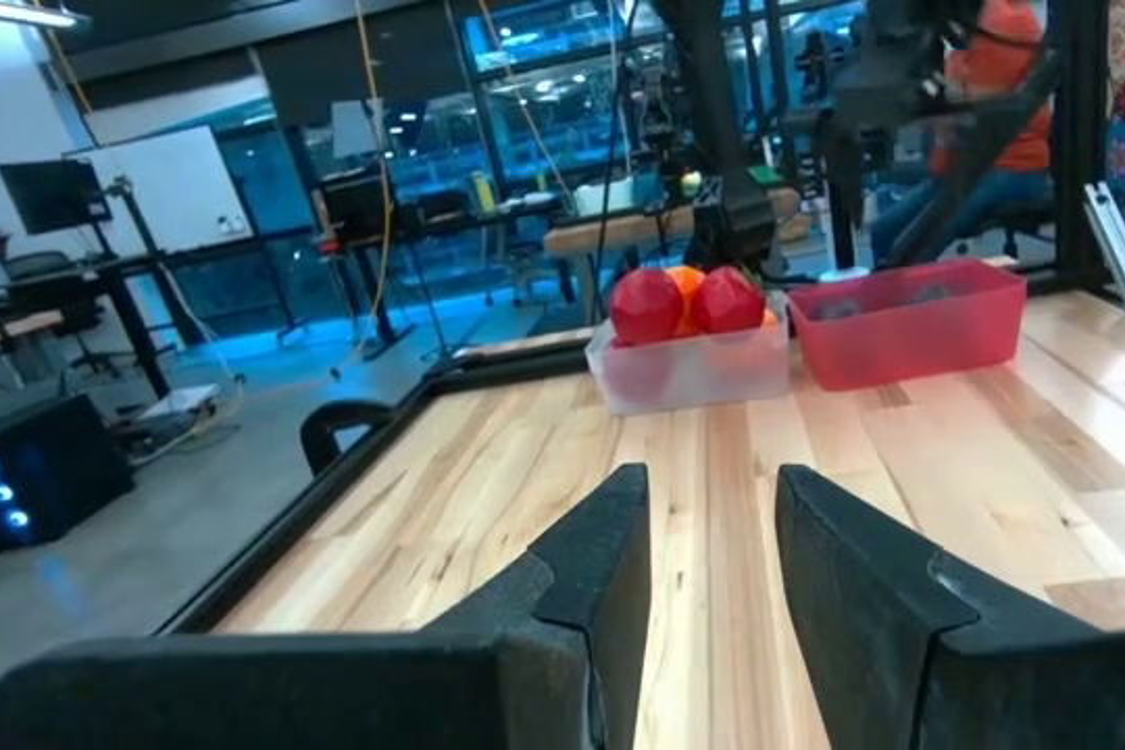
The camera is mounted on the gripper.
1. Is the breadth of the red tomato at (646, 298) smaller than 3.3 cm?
no
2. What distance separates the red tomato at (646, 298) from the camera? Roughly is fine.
58 cm or so.
